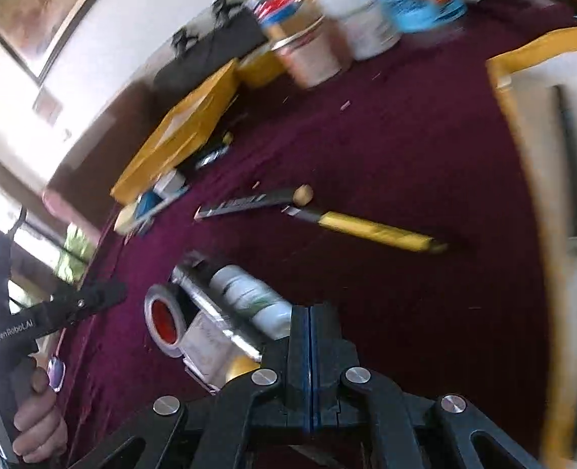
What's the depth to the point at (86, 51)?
~146.0 cm.
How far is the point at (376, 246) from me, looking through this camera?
~19.6 cm.
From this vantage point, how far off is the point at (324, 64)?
~35.6 cm.
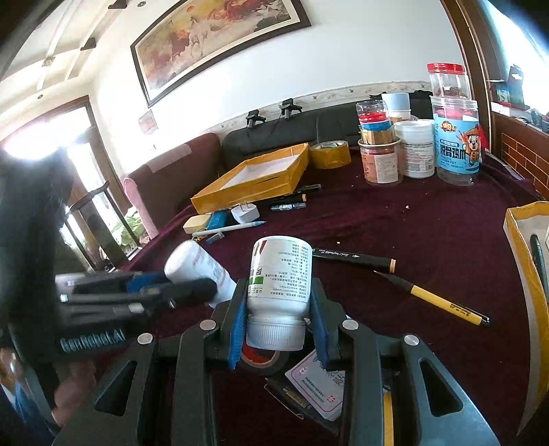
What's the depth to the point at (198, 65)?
~137.3 cm.
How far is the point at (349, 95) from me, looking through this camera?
~126.8 cm.
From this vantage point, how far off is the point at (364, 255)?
~21.5 cm.
